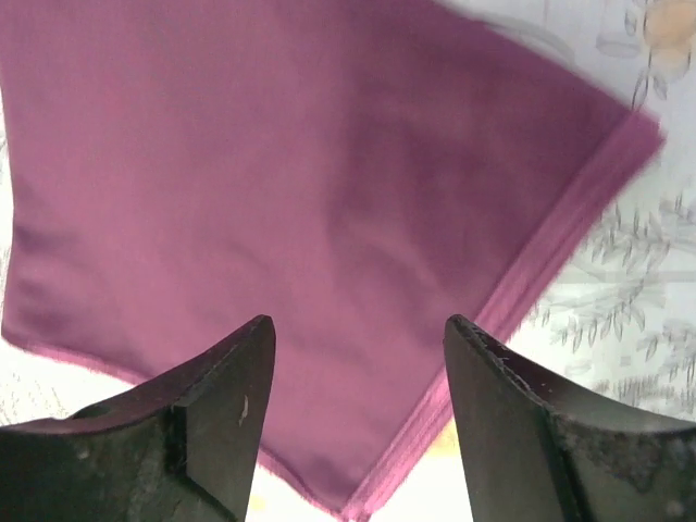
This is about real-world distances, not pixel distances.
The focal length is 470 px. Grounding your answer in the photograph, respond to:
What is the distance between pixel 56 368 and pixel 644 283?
0.367 m

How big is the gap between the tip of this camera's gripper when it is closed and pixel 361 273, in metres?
0.048

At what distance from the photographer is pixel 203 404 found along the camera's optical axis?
84 mm

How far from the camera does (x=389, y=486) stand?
242 millimetres

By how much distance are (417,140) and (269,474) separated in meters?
0.222

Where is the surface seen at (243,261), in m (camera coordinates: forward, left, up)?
(0.219, 0.048, 0.000)

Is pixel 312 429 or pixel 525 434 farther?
pixel 312 429

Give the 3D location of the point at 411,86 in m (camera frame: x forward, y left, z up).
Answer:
(0.155, -0.021, 0.057)

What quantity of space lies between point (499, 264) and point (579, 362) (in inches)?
1.87

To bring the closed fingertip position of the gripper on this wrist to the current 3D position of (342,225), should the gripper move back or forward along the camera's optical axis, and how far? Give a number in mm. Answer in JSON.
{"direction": "forward", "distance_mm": 39}

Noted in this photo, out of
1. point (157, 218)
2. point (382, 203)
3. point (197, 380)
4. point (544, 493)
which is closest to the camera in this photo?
point (544, 493)

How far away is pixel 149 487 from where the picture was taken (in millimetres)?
64

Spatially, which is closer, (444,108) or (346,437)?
(444,108)

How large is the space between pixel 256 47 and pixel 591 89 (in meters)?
0.114

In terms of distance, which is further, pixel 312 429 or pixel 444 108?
pixel 312 429

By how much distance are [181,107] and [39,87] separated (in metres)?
0.085

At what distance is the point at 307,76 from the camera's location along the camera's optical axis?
0.553ft

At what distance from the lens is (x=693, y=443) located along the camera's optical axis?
4.1 centimetres

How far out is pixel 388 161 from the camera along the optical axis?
16.9cm

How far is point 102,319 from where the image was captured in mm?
286

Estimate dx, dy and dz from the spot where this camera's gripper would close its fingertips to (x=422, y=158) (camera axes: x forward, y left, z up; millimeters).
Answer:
(14, -22, 56)

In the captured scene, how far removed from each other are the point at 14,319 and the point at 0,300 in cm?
1.7

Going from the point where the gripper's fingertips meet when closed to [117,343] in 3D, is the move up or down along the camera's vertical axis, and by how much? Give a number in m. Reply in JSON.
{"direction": "down", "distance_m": 0.030}

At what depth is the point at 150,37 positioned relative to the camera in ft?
0.622

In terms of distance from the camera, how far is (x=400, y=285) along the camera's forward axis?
18.9cm

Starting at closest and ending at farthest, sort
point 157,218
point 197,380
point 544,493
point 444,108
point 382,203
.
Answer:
point 544,493 → point 197,380 → point 444,108 → point 382,203 → point 157,218

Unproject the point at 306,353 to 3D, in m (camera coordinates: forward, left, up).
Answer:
(0.227, 0.020, -0.045)
